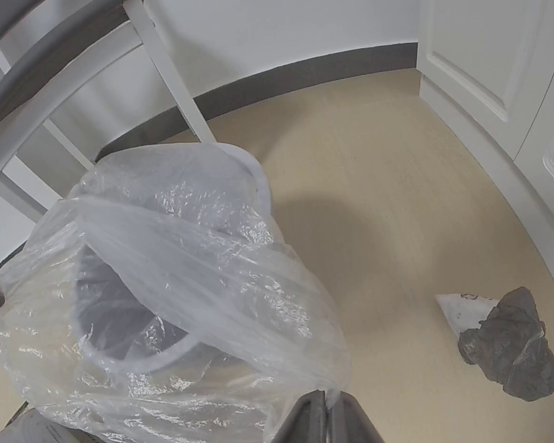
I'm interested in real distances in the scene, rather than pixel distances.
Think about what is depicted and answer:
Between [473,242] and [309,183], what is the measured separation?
338 mm

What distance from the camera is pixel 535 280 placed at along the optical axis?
0.257 metres

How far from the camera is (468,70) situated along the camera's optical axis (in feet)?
1.174

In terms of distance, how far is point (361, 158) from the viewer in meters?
0.523

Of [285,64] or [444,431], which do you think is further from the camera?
[285,64]

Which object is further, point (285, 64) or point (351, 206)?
point (285, 64)

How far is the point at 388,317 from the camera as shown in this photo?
0.315 m

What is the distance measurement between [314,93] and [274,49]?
7.26 inches

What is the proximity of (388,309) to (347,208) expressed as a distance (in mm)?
205

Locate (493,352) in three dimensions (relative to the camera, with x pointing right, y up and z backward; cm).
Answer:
(20.6, -12.0, -15.6)

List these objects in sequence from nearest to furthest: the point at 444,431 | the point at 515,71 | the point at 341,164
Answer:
the point at 444,431 < the point at 515,71 < the point at 341,164

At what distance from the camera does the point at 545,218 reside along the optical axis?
0.253m

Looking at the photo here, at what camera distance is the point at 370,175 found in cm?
48.8

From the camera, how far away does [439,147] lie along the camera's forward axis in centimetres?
48.1

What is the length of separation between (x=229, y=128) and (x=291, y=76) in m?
0.264

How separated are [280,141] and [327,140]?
0.125 metres

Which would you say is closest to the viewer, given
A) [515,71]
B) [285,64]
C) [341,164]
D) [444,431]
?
[444,431]

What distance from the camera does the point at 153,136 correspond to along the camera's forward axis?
856 mm

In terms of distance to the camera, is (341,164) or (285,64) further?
(285,64)

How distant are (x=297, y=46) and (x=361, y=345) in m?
0.823

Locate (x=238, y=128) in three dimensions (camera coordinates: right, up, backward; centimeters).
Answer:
(-12.0, 28.3, -75.0)

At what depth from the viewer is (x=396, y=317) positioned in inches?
12.25

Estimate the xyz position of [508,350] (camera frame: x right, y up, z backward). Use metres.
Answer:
(0.207, -0.110, -0.140)
